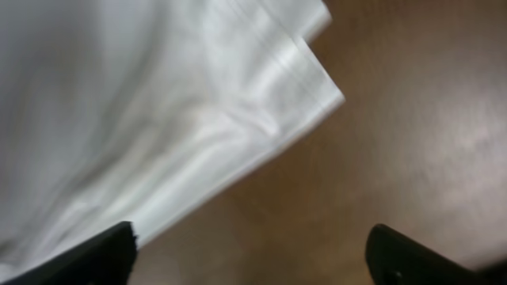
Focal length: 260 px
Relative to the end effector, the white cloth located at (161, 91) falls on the left.
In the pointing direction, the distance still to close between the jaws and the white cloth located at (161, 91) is 17.3 centimeters.
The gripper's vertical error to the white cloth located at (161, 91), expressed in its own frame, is 1.2 centimeters up.
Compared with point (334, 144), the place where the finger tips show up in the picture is lower.
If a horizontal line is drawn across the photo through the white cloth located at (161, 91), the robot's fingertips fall below it.
